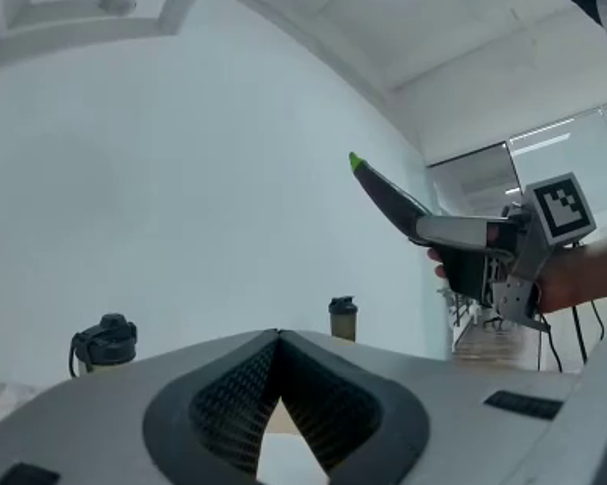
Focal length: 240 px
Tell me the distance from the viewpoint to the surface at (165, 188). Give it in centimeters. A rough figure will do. 55 cm
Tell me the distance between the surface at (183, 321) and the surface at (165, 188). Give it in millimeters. 354 mm
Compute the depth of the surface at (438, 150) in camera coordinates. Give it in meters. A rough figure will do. 2.32 m
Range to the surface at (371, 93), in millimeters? 2020 mm
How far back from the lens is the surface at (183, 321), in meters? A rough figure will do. 0.56 m
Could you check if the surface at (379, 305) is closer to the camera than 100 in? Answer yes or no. yes
